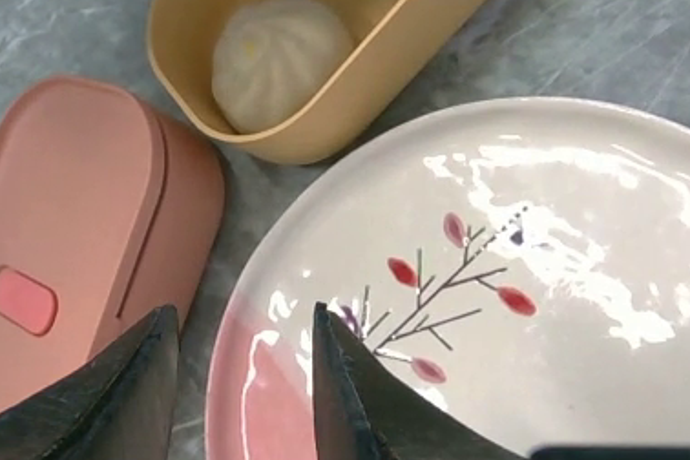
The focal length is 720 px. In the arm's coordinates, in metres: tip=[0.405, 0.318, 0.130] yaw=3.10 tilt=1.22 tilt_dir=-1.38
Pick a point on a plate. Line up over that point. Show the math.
Plate: pixel (575, 271)
Where the gripper would land: (432, 367)
Offset right in the picture ≈ 0.048 m
Offset up in the picture ≈ 0.026 m
Picture right, in the arm's axes = (cos(yaw), sin(yaw)) = (cos(3.10), sin(3.10)) = (-0.999, 0.042)
Picture up, in the arm's axes = (-sin(yaw), cos(yaw)) = (-0.042, -0.999)
Move = offset right × picture right + offset up × picture up = 0.048 × (-0.999, 0.042) + 0.026 × (-0.042, -0.999) = (-0.049, -0.024) m
Goal = tip + move = (0.405, 0.318) + (-0.049, -0.024) = (0.356, 0.294) m
Distance to move = √((-0.049)² + (-0.024)²) = 0.055 m
Lined up before moving (within 0.02 m)? 0.055 ≥ 0.02, so no
